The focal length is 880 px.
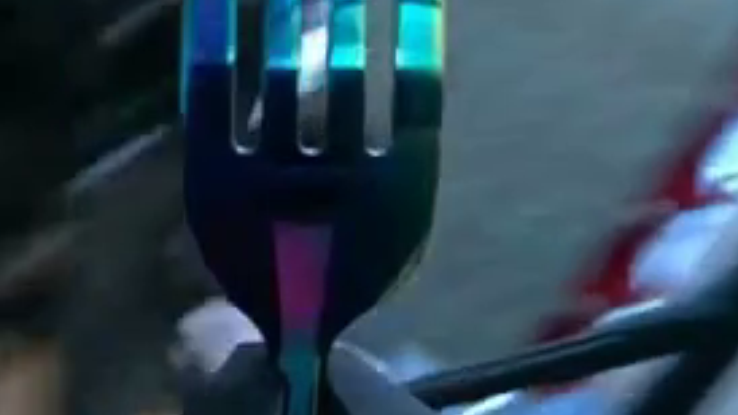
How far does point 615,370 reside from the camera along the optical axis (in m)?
0.63

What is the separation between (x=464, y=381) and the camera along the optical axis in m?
0.66

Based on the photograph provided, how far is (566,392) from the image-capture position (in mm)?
640

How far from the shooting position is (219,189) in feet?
0.32
